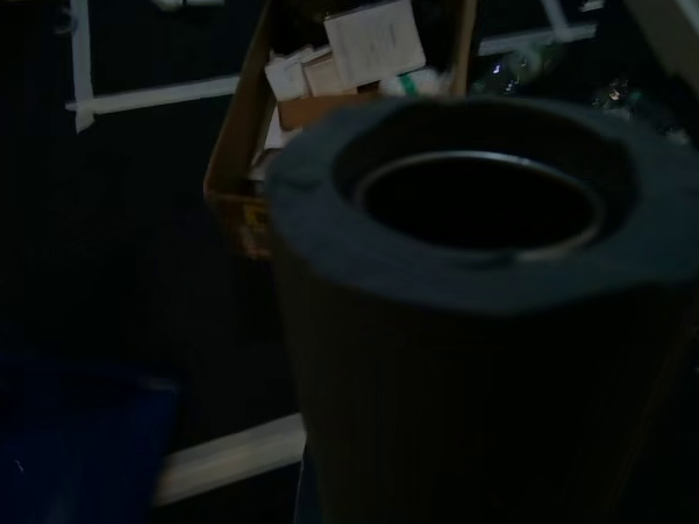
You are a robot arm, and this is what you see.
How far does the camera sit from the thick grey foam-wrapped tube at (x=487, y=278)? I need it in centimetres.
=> About 5.8 centimetres.
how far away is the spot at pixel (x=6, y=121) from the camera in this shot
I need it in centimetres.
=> About 76.3 centimetres.
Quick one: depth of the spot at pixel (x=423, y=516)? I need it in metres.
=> About 0.083 metres.
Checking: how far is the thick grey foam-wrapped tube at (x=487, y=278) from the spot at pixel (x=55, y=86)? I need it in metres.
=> About 0.934 metres.
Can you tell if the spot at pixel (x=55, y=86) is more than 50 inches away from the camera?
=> No.
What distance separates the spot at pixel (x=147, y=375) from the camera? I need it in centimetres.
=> About 63.0 centimetres.
